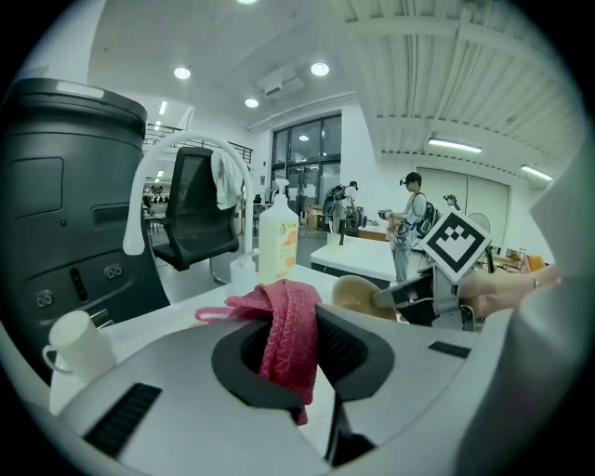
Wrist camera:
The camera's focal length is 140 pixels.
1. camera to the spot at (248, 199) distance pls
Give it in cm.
The camera is 27.6cm from the spot at (248, 199).
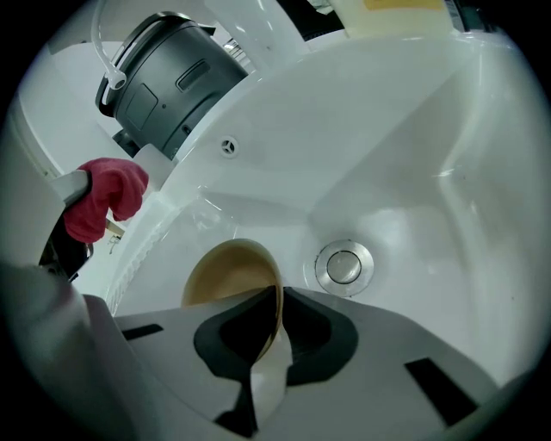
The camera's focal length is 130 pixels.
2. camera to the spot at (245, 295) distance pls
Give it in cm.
The camera is 9.0cm from the spot at (245, 295).
